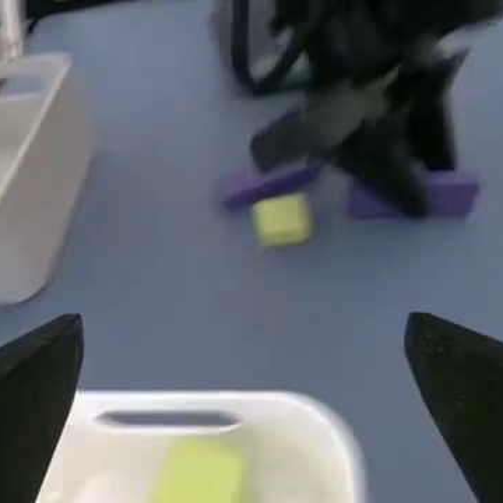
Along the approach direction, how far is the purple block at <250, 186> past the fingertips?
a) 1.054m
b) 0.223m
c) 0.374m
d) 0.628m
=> b) 0.223m
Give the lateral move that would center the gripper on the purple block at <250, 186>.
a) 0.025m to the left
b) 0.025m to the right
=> b) 0.025m to the right
